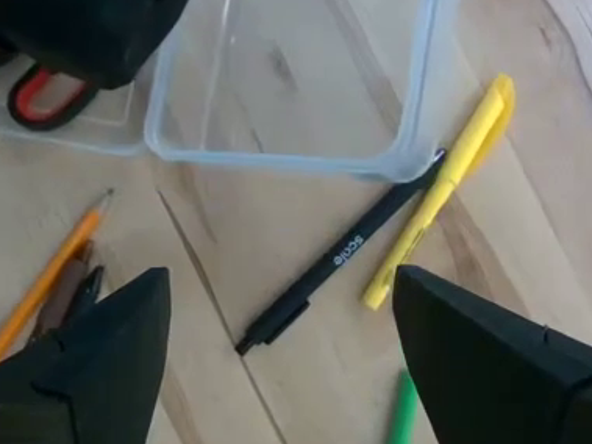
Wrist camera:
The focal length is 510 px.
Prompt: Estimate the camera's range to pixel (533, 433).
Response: Maybe 6.9 centimetres.

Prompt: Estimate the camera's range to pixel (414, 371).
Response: Maybe 10.1 centimetres.

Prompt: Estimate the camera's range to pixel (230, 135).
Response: Maybe 25.6 centimetres.

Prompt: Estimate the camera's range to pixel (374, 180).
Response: Maybe 26.6 centimetres.

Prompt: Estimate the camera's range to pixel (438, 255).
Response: Maybe 27.1 centimetres.

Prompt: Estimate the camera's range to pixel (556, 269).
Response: Maybe 28.1 centimetres.

